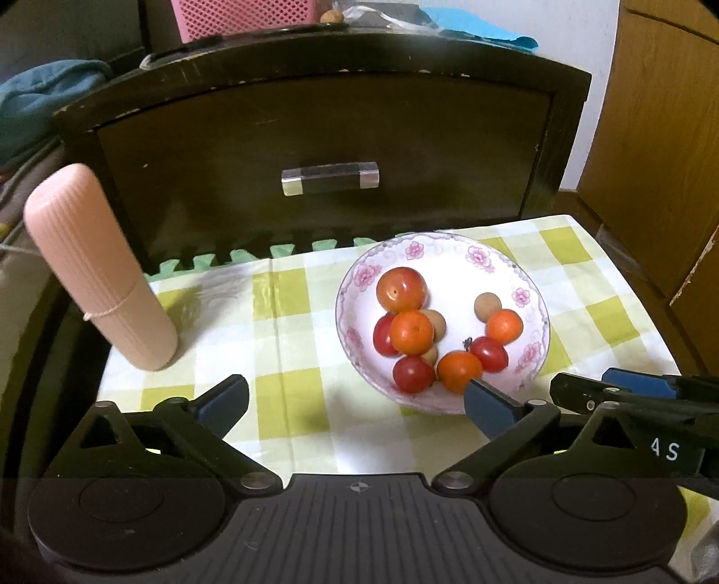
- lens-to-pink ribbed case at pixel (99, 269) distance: 16.9 cm
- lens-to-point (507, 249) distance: 34.7 cm
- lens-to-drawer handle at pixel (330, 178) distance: 29.0 cm
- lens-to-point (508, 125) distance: 27.7 cm
